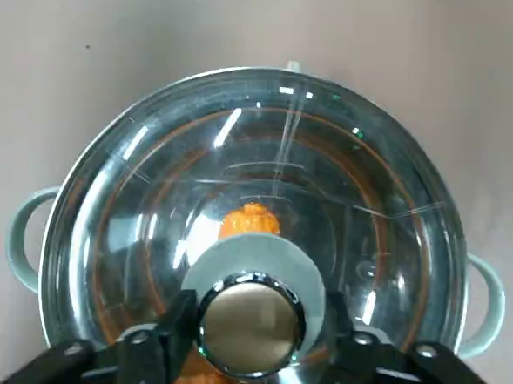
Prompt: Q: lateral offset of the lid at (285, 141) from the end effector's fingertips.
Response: Around 1.0 cm right.

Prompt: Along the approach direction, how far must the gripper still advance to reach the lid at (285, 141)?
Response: 7.2 cm along the approach axis.

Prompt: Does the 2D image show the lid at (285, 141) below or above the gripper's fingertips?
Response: In the 2D image, the lid at (285, 141) is above the gripper's fingertips.

